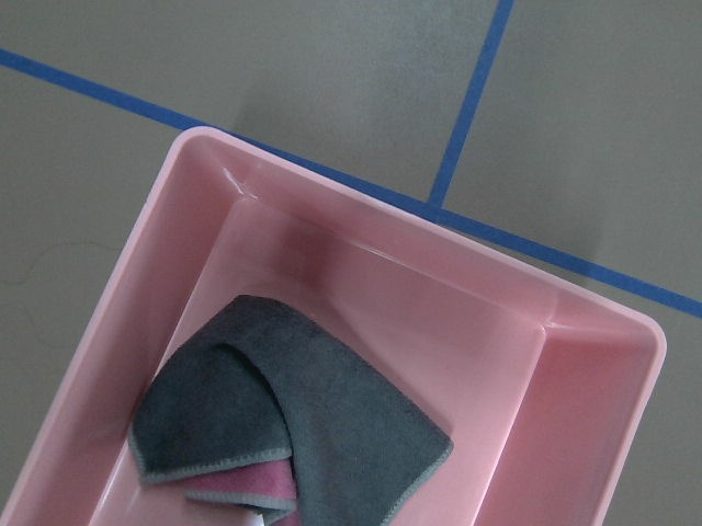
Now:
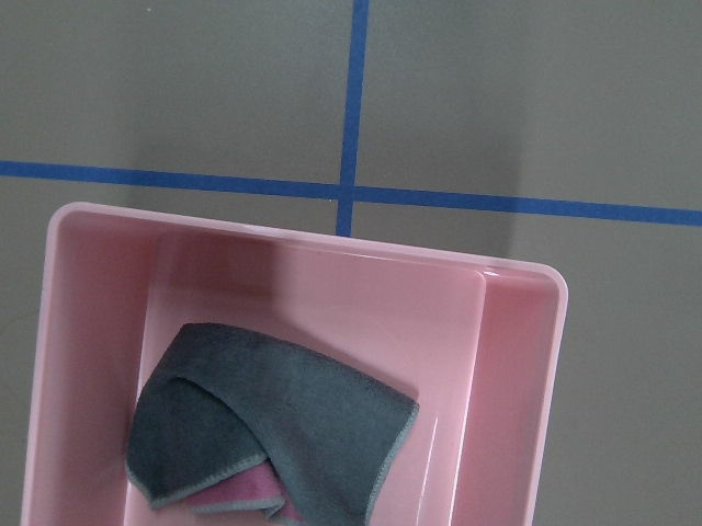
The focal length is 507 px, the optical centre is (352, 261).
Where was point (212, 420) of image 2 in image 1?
[244, 400]
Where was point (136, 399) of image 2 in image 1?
[161, 362]
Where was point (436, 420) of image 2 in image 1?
[463, 464]
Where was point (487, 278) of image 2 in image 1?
[549, 332]
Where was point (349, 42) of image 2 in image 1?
[471, 76]
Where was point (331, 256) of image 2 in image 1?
[402, 269]
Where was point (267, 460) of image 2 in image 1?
[291, 458]
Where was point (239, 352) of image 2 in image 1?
[293, 336]
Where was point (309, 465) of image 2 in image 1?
[328, 476]
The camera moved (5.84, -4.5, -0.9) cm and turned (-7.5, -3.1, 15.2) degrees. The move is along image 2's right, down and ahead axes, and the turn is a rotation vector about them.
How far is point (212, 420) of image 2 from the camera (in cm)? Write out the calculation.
Same point in image 1: (244, 400)
Lens distortion: small
With the camera's turn undone = (244, 400) rotated by (7.5, 3.1, -15.2) degrees = (305, 349)
Shift in x = 305 - 212 = 93 px
Pixels from centre = 305 - 352 = -47 px
Depth = (focal length × move right - pixels from centre × move ahead) / shift = (507 × 5.84 - (-47) × (-0.9)) / 93 = (2960.88 - 42.3) / 93 = 2918.58 / 93 = 31.4 cm
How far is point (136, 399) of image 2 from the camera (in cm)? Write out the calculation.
Same point in image 1: (161, 362)
Lens distortion: small
With the camera's turn undone = (161, 362) rotated by (7.5, 3.1, -15.2) degrees = (218, 335)
Shift in x = 218 - 136 = 82 px
Pixels from centre = 218 - 352 = -134 px
Depth = (focal length × move right - pixels from centre × move ahead) / shift = (507 × 5.84 - (-134) × (-0.9)) / 82 = (2960.88 - 120.6) / 82 = 2840.28 / 82 = 34.6 cm
